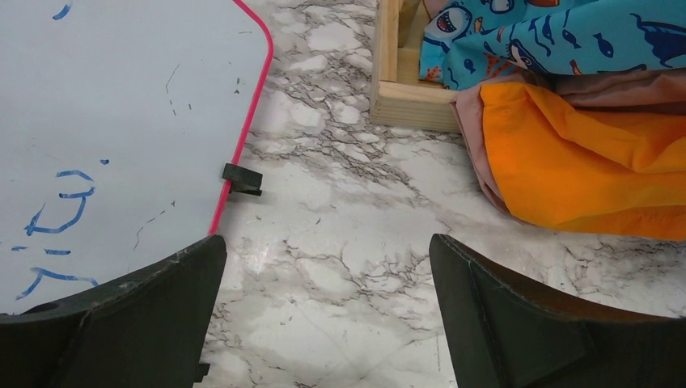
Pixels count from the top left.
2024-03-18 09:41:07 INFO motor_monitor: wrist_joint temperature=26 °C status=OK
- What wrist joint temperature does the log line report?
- The log line reports a wrist joint temperature of 26 °C.
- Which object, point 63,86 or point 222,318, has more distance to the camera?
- point 222,318
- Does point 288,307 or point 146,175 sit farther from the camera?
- point 288,307
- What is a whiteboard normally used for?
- It is used for writing or drawing with markers that can be wiped off afterwards.
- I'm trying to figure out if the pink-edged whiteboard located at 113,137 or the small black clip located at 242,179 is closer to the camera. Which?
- the pink-edged whiteboard
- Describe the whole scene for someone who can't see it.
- A marble-patterned surface holds a white board with a pink edge and blue marks on the left. At the upper right, orange, dusty-pink and blue sea-creature-print fabrics are draped over a light wooden box. Two dark gripper fingers reach in from the bottom of the view.
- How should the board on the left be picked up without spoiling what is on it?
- Hold it by its edges and avoid rubbing the marked surface, so the writing doesn't smear.
